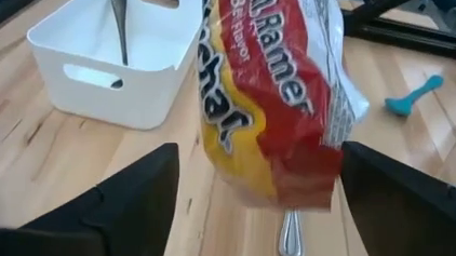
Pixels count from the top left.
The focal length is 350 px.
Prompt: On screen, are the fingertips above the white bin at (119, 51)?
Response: no

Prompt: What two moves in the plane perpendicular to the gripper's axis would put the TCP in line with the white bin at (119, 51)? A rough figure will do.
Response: left by 16 centimeters, then down by 4 centimeters

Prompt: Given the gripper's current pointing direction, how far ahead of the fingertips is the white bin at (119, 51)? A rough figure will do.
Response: 35 centimeters

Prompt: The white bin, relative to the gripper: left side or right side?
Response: left

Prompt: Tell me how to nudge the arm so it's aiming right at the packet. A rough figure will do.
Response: right by 0 centimeters, then up by 3 centimeters

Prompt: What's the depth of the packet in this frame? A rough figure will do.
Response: 10 centimeters

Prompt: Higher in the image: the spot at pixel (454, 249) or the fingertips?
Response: the fingertips

